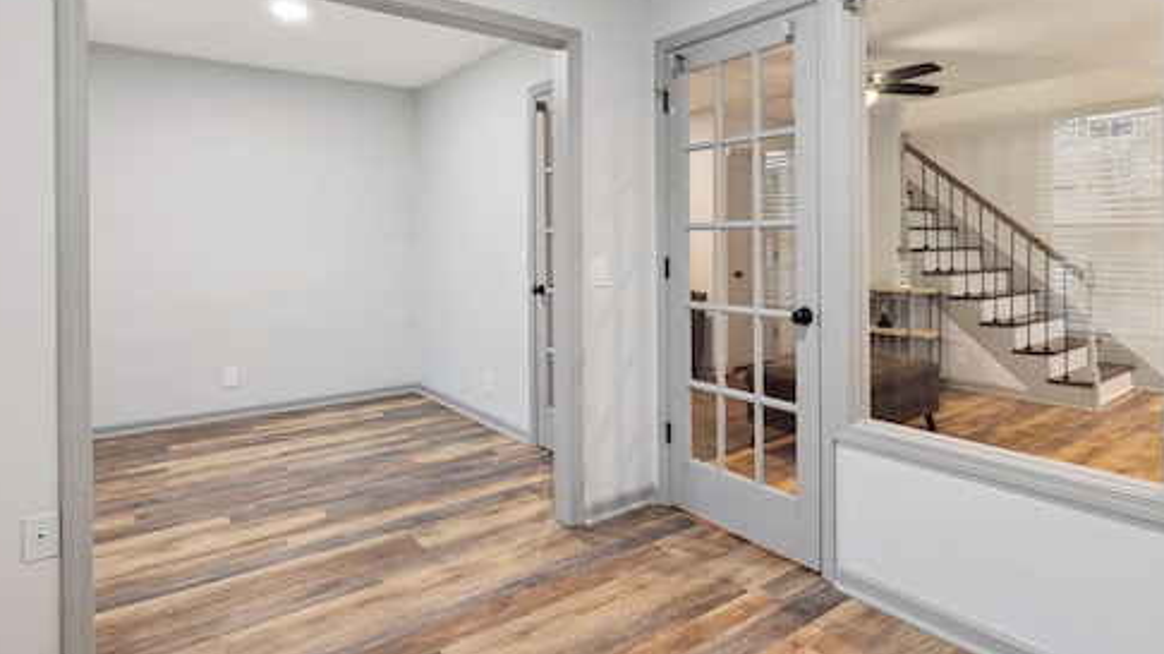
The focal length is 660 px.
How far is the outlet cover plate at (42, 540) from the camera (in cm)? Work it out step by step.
Edge pixels: (39, 514), (39, 561)
Real size ≈ 13.0 cm
Size in the image = 561 - 514 = 47 px
Depth = focal length * real size / size in the image = 660 * 13.0 / 47 = 182.6 cm
